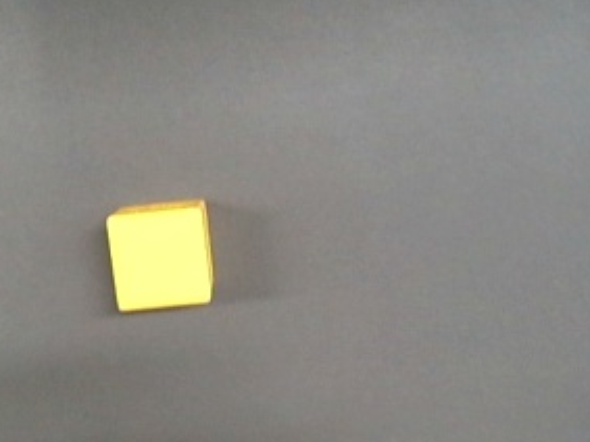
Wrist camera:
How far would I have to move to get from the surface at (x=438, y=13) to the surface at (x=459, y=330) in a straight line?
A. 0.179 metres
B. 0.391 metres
A
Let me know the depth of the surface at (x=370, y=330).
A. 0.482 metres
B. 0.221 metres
A
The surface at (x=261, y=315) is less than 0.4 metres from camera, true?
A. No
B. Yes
A
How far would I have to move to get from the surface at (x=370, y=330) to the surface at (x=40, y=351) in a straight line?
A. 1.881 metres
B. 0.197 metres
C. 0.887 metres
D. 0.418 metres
B
